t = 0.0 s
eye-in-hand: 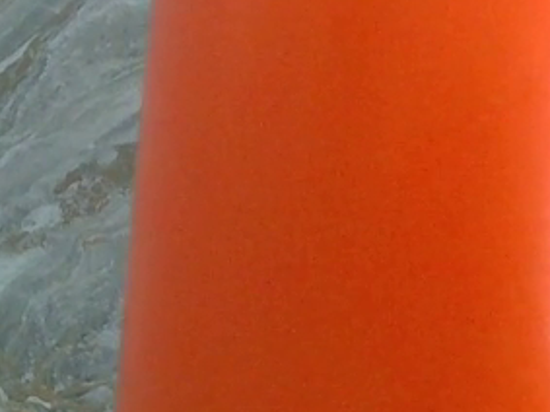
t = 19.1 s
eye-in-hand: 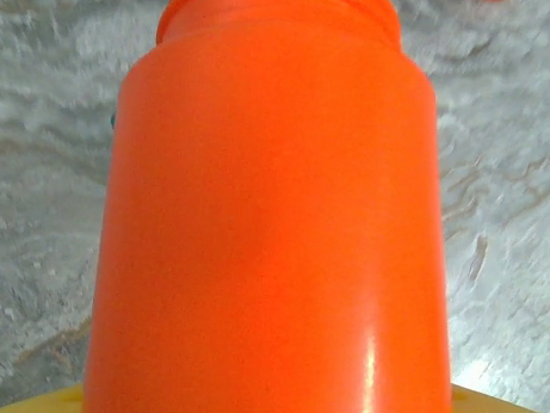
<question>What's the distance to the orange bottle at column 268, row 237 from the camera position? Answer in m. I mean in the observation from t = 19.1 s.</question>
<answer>0.052</answer>
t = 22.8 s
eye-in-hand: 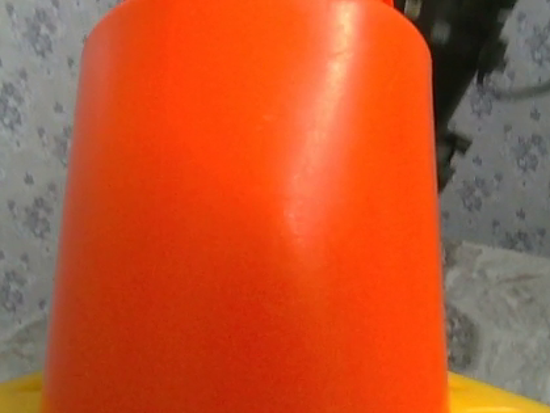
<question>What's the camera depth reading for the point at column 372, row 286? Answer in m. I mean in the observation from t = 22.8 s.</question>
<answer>0.053</answer>
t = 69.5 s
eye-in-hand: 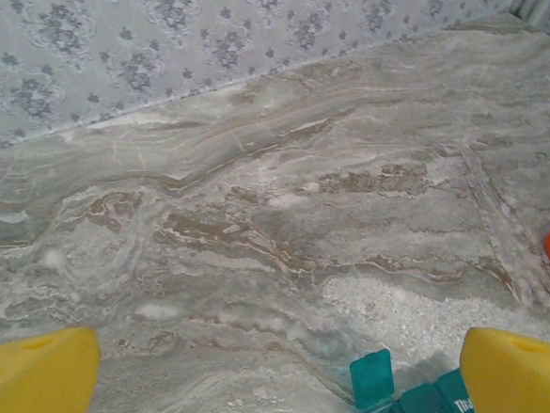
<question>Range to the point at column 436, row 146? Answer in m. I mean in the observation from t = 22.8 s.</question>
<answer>0.247</answer>
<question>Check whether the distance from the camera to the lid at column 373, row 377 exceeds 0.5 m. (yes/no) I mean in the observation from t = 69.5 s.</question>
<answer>no</answer>
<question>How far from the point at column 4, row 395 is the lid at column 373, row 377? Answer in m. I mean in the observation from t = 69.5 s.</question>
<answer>0.215</answer>
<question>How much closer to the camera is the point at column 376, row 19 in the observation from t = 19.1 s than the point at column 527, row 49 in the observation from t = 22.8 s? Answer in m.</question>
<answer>0.529</answer>
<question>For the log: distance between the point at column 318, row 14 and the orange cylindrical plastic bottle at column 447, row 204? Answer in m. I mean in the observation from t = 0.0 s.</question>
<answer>0.015</answer>
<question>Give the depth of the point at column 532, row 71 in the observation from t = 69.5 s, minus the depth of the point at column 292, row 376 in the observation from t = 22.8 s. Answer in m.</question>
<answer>0.466</answer>
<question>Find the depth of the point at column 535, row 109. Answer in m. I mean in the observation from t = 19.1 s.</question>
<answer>0.271</answer>
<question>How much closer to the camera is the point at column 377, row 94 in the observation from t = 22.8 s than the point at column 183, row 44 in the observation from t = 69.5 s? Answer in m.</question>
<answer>0.378</answer>
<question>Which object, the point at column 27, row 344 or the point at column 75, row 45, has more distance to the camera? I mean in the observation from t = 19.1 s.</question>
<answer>point at column 75, row 45</answer>
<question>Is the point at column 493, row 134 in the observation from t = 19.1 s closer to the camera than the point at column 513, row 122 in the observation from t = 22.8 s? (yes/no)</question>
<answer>yes</answer>
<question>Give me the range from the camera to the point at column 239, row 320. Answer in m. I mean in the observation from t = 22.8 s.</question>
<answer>0.049</answer>
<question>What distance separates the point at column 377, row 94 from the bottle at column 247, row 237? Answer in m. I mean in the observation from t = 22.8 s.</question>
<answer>0.022</answer>
